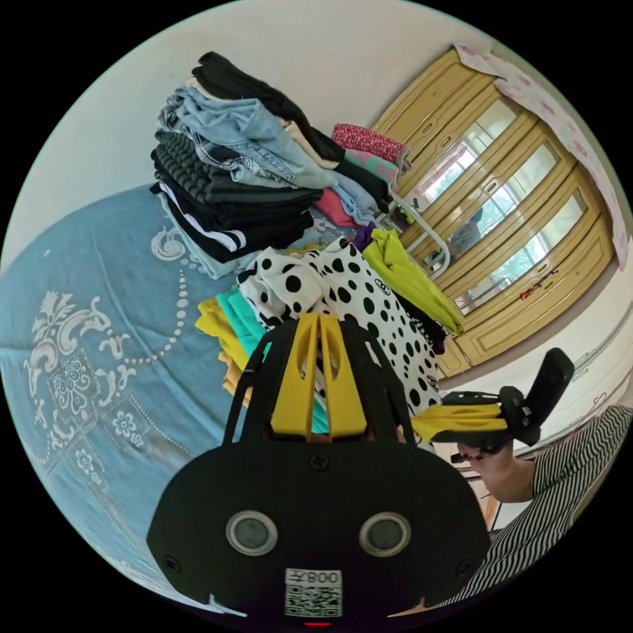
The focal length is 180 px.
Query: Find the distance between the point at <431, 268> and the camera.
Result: The estimated depth of the point at <431, 268> from the camera is 52.1 in.
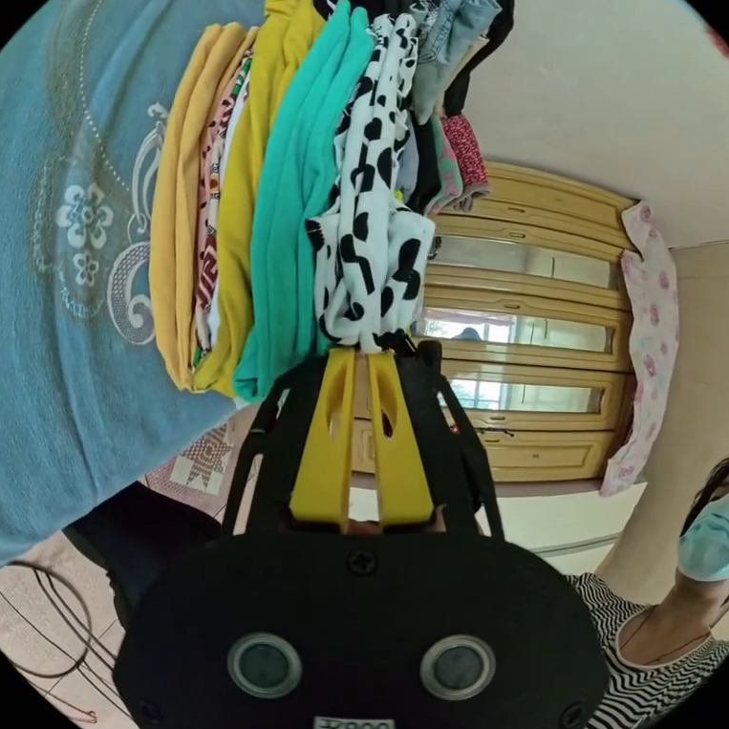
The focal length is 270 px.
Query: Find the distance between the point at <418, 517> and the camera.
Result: The estimated depth of the point at <418, 517> from the camera is 2.4 in.
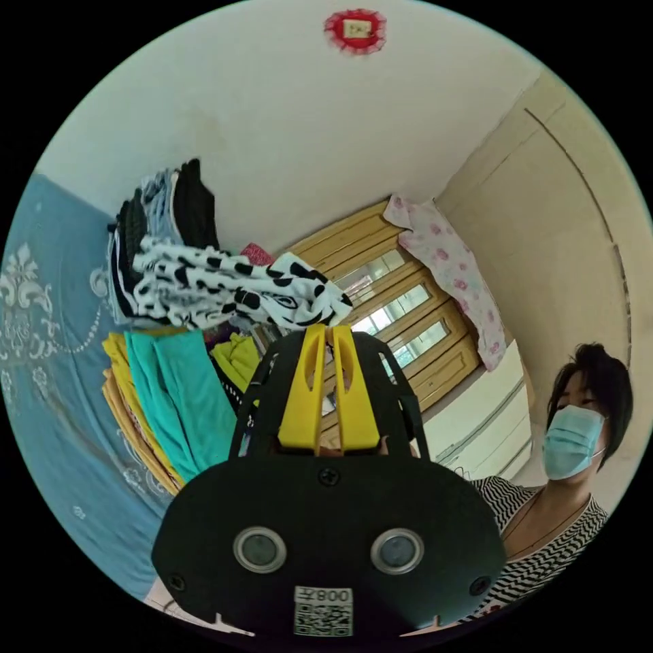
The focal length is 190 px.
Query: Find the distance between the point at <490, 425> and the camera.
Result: The estimated depth of the point at <490, 425> from the camera is 71.1 in.
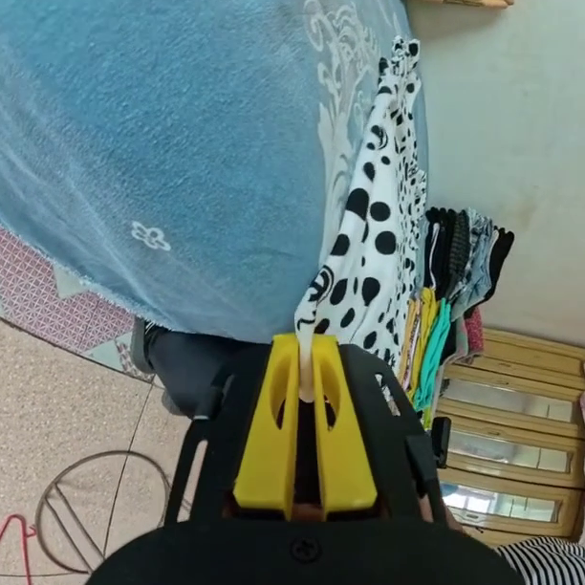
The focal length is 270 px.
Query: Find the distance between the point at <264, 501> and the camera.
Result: The estimated depth of the point at <264, 501> from the camera is 2.0 in.
